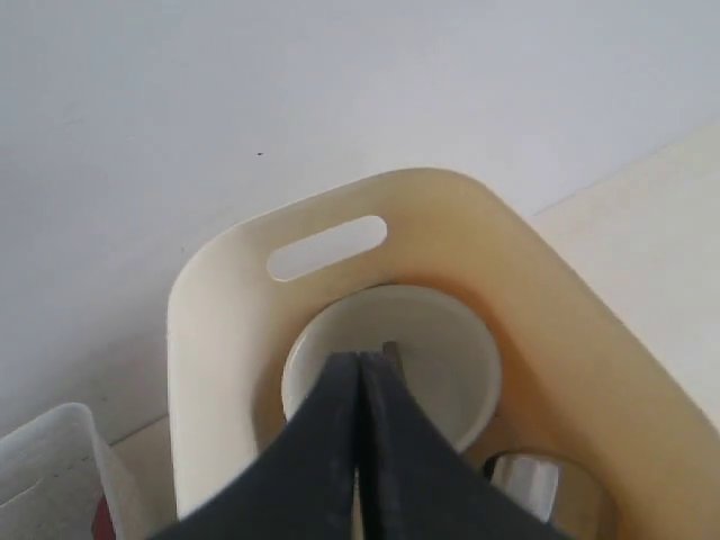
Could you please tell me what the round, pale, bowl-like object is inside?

It is inside a cream-coloured bin with a slot-shaped handle hole.

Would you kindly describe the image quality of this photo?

Slightly soft, with muted colours

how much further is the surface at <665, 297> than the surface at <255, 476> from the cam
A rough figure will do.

317 mm

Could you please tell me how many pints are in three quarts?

Six pints

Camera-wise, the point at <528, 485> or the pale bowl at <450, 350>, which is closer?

the point at <528, 485>

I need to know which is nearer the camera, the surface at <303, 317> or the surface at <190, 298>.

the surface at <190, 298>

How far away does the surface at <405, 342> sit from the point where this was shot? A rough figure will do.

381 mm

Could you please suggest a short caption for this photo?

Gripper reaching into a bin

